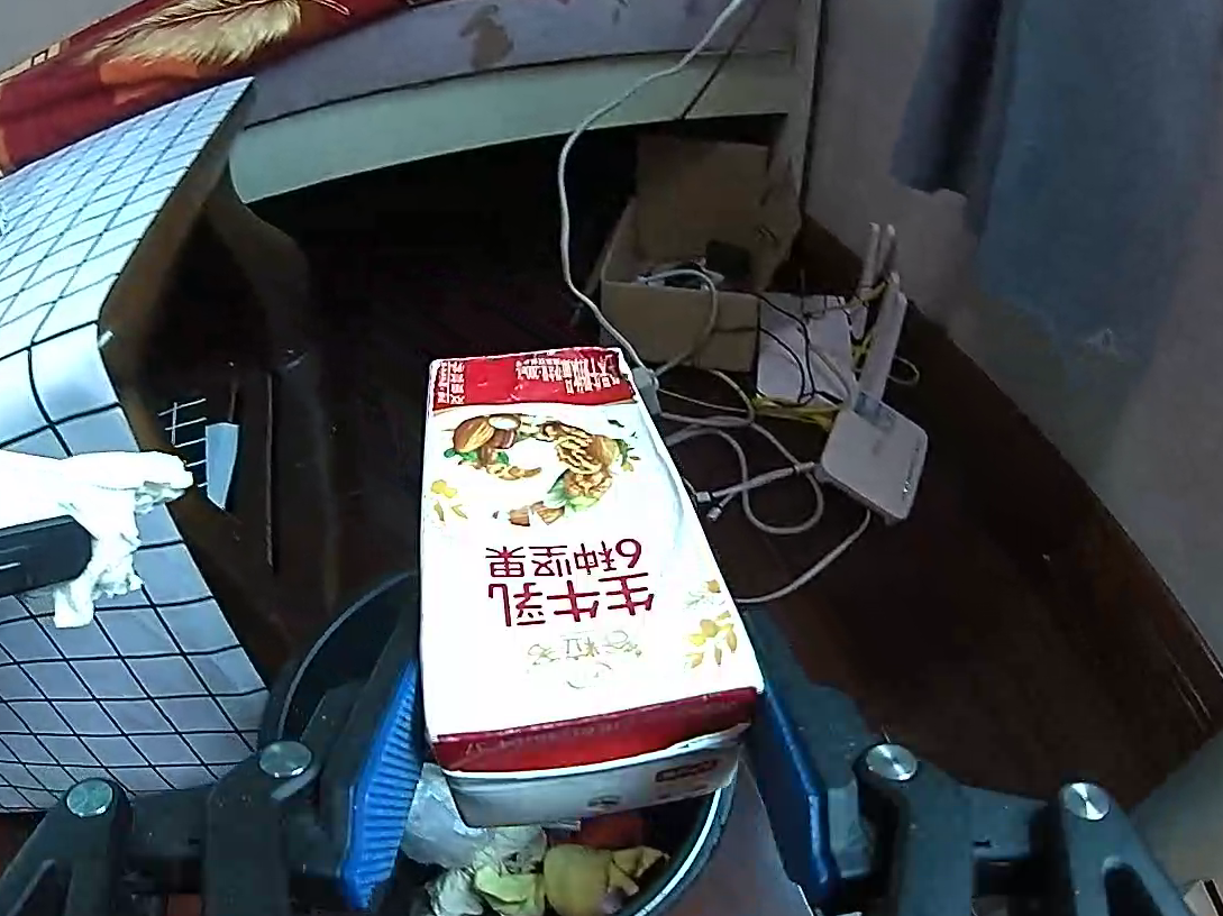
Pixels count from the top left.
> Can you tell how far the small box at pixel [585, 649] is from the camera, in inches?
4.0
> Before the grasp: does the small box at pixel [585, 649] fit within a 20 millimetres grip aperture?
no
